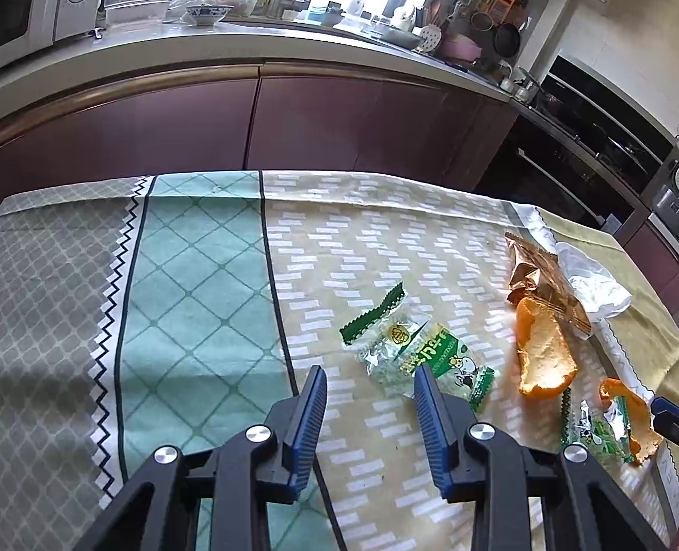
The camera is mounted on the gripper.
### How much distance separates the camera from pixel x=126, y=419 in cm? No need to be exact. Return JSON.
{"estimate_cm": 10}

### What margin of depth does pixel x=235, y=177 have over pixel x=183, y=373 in cm? No need to be exact. Return JSON.
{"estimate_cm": 10}

### distance from camera to pixel x=292, y=321 in cm? No need to be exact. Return JSON.
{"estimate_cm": 16}

### Report the depth value at pixel x=496, y=344. Measure in cm. No need to be exact. Return JSON.
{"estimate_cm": 19}

### Camera-to-pixel x=583, y=219 range in cm? No need to be exact. Return JSON.
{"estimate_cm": 121}

### Looking at this photo, what's the depth of pixel x=525, y=88 in cm? No need to be exact. Return JSON.
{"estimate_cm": 139}

### Pixel x=183, y=373 and pixel x=496, y=344: distance in cm? No need to be exact. Return JSON.
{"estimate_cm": 18}

